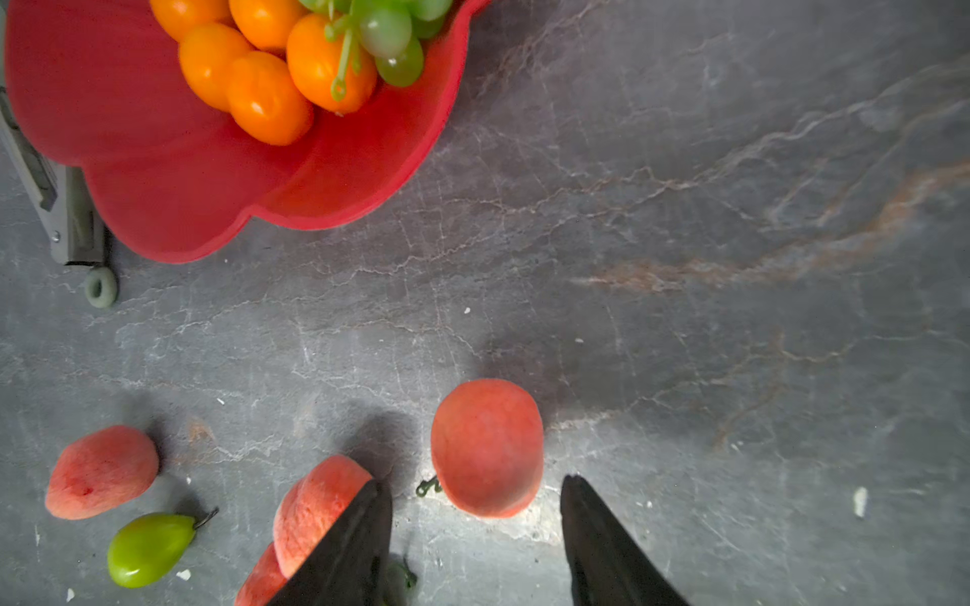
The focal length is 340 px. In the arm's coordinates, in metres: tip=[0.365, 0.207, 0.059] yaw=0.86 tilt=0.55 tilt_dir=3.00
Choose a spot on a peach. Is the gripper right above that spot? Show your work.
Peach: pixel (487, 448)
Spot straight below the gripper: (481, 476)
Error right in the image: about 0.001 m
Error up in the image: about 0.008 m
Image right, in the arm's axes = (cos(yaw), sin(yaw)) = (cos(0.86), sin(0.86)) = (0.652, 0.758)
Image up, in the arm's axes = (-sin(yaw), cos(yaw)) = (-0.758, 0.652)
Move = error right * image right + error up * image up = 0.001 * (0.652, 0.758) + 0.008 * (-0.758, 0.652) = (-0.005, 0.006) m
Target = tip + move = (0.365, 0.207) + (-0.005, 0.006) = (0.360, 0.213) m
Distance to move = sqrt((-0.005)^2 + 0.006^2) = 0.008 m
Lined up (within 0.02 m)? 0.008 < 0.02, so yes
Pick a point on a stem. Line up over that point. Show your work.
Stem: pixel (427, 486)
Spot straight below the gripper: (481, 476)
Error right in the image: about -0.037 m
Error up in the image: about -0.028 m
Image right, in the arm's axes = (cos(yaw), sin(yaw)) = (cos(0.86), sin(0.86)) = (0.652, 0.758)
Image up, in the arm's axes = (-sin(yaw), cos(yaw)) = (-0.758, 0.652)
Move = error right * image right + error up * image up = -0.037 * (0.652, 0.758) + (-0.028) * (-0.758, 0.652) = (-0.003, -0.046) m
Target = tip + move = (0.365, 0.207) + (-0.003, -0.046) = (0.362, 0.161) m
Distance to move = sqrt((-0.003)^2 + (-0.046)^2) = 0.046 m
Already lined up (within 0.02 m)? 0.046 >= 0.02, so no
